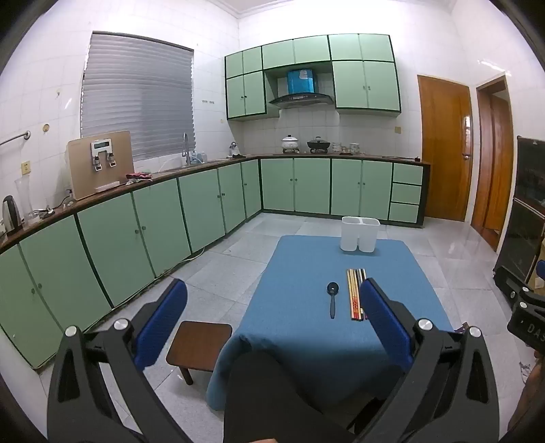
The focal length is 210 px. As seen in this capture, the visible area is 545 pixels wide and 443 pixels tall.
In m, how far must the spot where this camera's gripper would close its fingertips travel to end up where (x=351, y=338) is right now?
0.418

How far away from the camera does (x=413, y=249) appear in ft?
5.610

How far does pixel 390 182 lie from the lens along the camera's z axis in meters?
2.092

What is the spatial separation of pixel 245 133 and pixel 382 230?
250.5 cm

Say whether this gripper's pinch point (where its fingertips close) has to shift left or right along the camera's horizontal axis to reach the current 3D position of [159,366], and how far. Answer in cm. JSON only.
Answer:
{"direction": "left", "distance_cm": 56.5}

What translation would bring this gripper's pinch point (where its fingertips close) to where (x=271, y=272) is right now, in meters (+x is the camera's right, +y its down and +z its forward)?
(-0.009, 0.136, 0.586)

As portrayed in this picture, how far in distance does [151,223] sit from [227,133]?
2.005 meters

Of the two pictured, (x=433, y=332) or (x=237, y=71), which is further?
(x=237, y=71)

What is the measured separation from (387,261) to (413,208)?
1.843 meters

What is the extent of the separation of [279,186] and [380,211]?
1.317 meters

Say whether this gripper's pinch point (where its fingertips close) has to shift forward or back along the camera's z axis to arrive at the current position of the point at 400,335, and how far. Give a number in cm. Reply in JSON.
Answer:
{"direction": "back", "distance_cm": 5.9}

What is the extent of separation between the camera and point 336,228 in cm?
230.0

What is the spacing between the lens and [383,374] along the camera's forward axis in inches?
14.96

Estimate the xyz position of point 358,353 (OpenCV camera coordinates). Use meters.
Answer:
(0.197, 0.305, 0.393)

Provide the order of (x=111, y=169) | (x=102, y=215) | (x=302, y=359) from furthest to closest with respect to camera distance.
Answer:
1. (x=111, y=169)
2. (x=102, y=215)
3. (x=302, y=359)

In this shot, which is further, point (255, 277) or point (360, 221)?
point (255, 277)

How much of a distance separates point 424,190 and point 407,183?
0.231 metres

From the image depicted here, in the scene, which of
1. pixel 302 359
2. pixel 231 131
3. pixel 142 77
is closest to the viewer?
pixel 302 359

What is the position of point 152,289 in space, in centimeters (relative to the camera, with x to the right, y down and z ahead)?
(-92.6, 50.3, 135.1)

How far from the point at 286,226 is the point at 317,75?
2.182 m

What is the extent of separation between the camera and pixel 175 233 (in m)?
1.560

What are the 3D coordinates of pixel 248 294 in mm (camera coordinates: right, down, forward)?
(-169, 476, 1345)

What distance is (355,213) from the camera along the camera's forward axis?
2410mm

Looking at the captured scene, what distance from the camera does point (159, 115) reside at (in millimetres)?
1747

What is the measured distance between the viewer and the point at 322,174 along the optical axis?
7.902 feet

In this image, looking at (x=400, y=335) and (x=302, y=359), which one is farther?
(x=302, y=359)

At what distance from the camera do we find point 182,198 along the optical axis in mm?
1596
